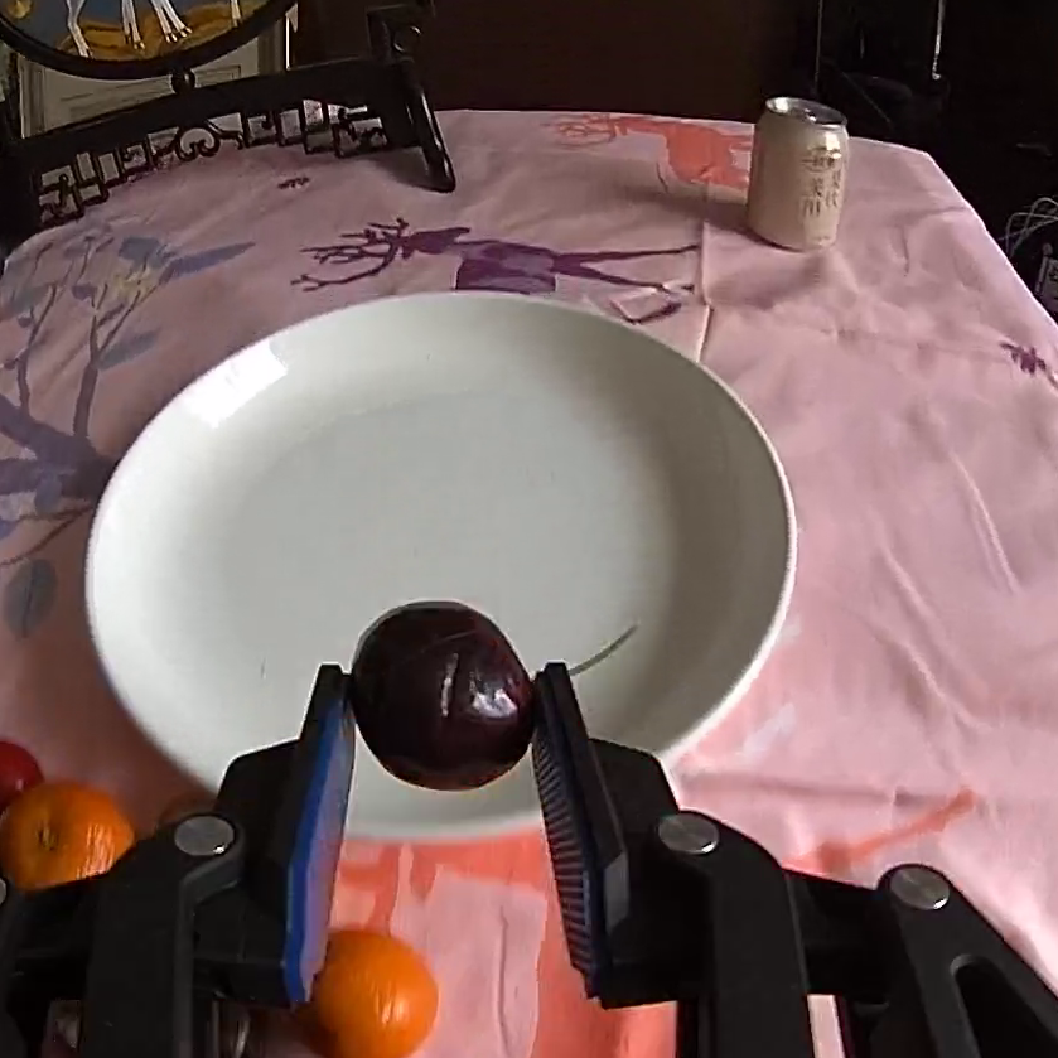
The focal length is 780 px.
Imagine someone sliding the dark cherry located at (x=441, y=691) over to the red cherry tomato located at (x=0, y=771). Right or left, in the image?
Left.

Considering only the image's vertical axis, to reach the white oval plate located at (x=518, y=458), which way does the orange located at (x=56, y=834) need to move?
Up.

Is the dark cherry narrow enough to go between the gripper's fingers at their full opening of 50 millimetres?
Yes.

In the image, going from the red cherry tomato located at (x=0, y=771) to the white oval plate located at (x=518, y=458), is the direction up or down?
Up.

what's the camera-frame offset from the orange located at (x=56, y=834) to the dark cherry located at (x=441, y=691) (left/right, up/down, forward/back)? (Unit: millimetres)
Right by 114 millimetres, up by 71 millimetres, back by 81 millimetres.

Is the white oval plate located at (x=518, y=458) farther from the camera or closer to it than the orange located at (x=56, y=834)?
Farther.

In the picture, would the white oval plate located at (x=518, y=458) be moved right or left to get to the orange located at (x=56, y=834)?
Left.

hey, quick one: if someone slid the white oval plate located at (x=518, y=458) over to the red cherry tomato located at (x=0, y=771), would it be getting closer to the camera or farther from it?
Closer.

